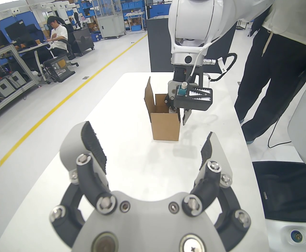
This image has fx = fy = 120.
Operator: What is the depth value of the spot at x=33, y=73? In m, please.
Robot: Depth: 2.594 meters.
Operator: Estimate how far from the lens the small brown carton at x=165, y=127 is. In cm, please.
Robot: Around 32.8 centimeters.
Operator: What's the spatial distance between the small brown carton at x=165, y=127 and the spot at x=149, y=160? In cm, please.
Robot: My estimate is 10.6 centimeters.
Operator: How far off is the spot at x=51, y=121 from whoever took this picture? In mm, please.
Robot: Estimated at 1481 millimeters.
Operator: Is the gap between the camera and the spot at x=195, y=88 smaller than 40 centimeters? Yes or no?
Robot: yes
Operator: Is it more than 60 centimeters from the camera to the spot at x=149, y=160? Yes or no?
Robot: no
